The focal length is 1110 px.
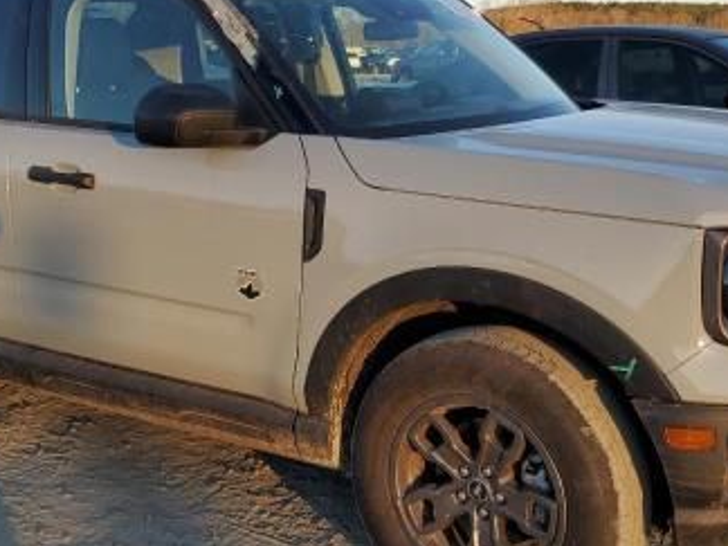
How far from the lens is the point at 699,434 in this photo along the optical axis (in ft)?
8.90

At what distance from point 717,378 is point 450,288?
728 millimetres

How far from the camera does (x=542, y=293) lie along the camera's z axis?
286 centimetres

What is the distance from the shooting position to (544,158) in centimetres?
298

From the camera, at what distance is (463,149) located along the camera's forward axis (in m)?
3.10

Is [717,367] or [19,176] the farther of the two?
[19,176]

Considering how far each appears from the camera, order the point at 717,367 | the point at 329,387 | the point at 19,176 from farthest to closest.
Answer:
the point at 19,176 → the point at 329,387 → the point at 717,367

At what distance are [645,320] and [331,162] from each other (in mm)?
1020

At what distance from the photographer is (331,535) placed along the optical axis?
3.75 metres

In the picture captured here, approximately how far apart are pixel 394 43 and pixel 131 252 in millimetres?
1160

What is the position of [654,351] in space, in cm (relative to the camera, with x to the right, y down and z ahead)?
(72, 19, 273)

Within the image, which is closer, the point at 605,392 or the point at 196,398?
the point at 605,392

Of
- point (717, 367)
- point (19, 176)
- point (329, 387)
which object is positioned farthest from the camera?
point (19, 176)

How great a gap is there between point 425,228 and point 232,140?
2.20 ft

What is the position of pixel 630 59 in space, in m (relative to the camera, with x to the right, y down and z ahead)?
(1.77, -1.42, 7.43)

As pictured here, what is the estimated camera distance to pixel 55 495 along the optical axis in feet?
13.3

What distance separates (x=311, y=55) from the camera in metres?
3.57

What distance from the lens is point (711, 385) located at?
2695 millimetres

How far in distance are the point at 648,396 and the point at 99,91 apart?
83.7 inches

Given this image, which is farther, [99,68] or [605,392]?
[99,68]

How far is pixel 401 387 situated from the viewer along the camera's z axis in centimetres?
311

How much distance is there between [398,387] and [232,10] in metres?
1.32

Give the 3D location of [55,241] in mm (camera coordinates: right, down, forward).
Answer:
(-1067, -108, 3843)
